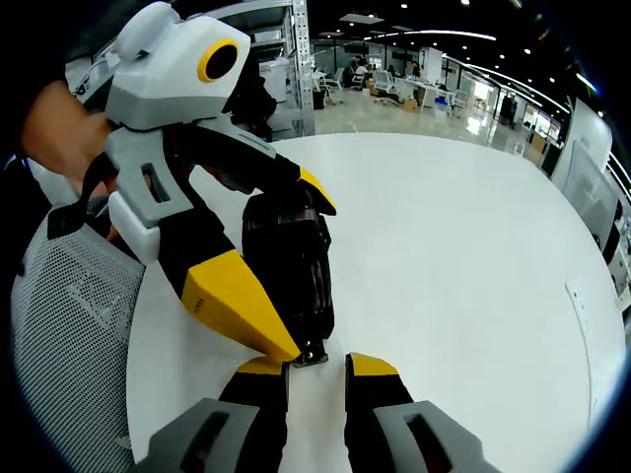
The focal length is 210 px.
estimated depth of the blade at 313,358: 5in
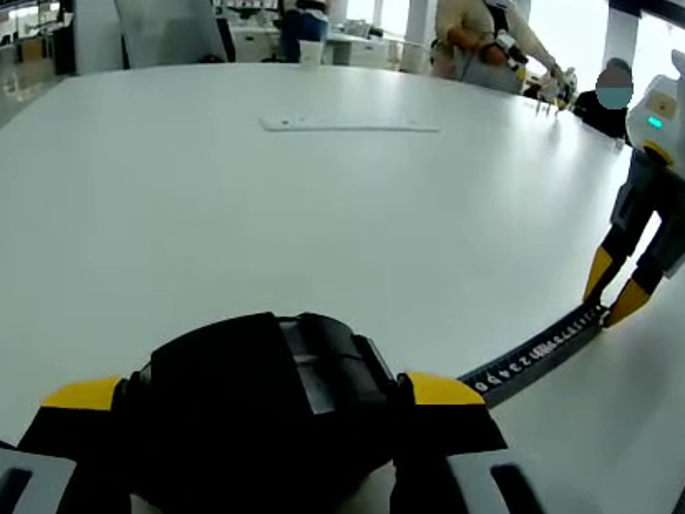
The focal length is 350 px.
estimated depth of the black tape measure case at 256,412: 3in
